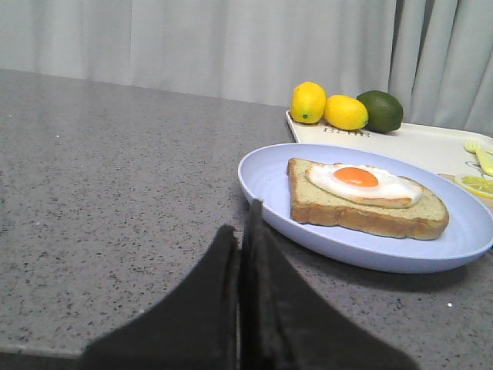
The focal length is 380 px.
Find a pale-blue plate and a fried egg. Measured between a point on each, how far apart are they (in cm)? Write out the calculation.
Pale-blue plate: pixel (266, 181), depth ≈ 38.2 cm
Fried egg: pixel (362, 196), depth ≈ 32.6 cm
Offset in the image plane ≈ 8.1 cm
Depth offset = 38.2 - 32.6 = 5.6 cm
Distance = sqrt(offset in the image plane^2 + depth offset^2) = sqrt(8.1^2 + 5.6^2) = 9.8 cm
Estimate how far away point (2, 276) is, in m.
0.227
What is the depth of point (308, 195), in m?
0.329
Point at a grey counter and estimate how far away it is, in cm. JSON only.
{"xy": [116, 177], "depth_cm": 37.1}
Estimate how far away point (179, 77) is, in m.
0.761
